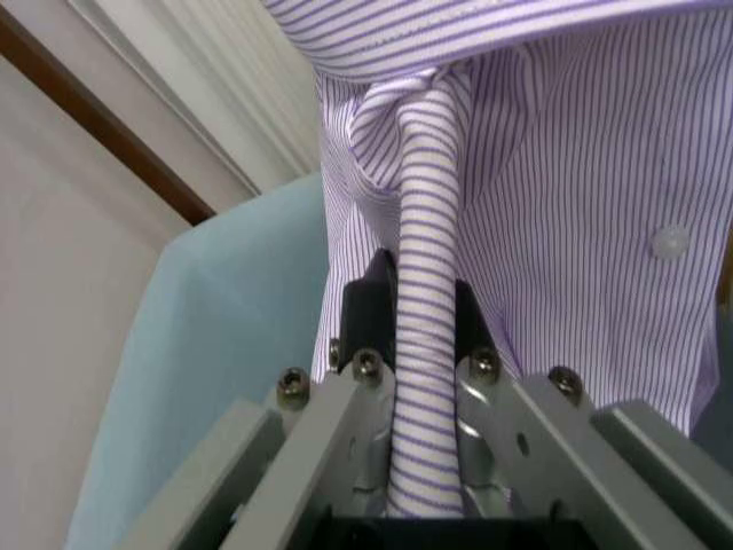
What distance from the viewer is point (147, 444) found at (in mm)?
503

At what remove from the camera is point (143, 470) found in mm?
485

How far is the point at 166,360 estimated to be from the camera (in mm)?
568

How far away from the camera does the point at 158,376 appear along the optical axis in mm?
552

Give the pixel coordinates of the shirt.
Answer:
(573, 172)

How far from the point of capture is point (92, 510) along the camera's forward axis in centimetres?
45.0

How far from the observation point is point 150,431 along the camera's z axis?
1.678 feet

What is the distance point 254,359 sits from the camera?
0.687 m

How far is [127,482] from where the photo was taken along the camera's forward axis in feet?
1.544
